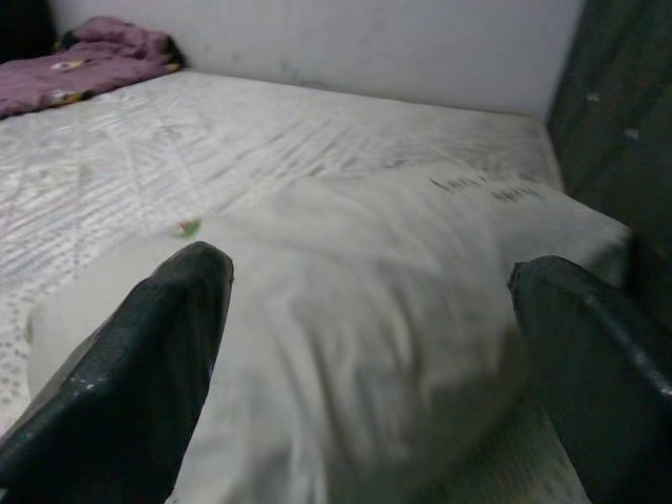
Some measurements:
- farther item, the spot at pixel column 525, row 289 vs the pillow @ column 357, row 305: the pillow @ column 357, row 305
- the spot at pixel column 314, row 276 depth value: 32.1 centimetres
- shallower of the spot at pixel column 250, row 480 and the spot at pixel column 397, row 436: the spot at pixel column 250, row 480
